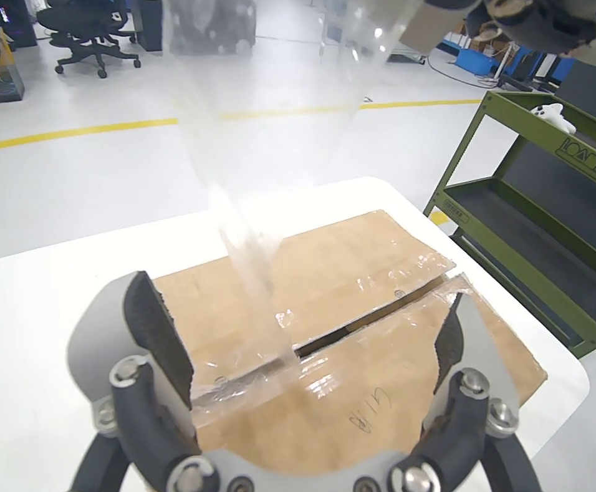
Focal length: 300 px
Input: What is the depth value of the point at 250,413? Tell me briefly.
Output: That's 0.185 metres.
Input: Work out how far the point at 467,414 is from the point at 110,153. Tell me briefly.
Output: Just about 2.127 metres.
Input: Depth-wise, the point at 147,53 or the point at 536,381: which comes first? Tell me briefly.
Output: The point at 536,381, it seems.
